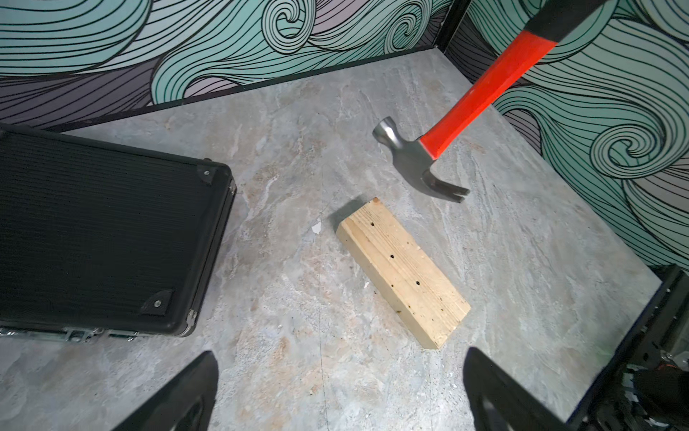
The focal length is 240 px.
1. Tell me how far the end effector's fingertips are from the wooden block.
Roughly 26.0 centimetres
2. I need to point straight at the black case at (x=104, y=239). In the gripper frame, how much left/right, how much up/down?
26.9 centimetres left; 5.4 centimetres down
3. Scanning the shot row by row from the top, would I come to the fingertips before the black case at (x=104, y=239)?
No
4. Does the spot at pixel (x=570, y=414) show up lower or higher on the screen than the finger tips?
Lower
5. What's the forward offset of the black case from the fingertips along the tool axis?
Roughly 17.5 centimetres
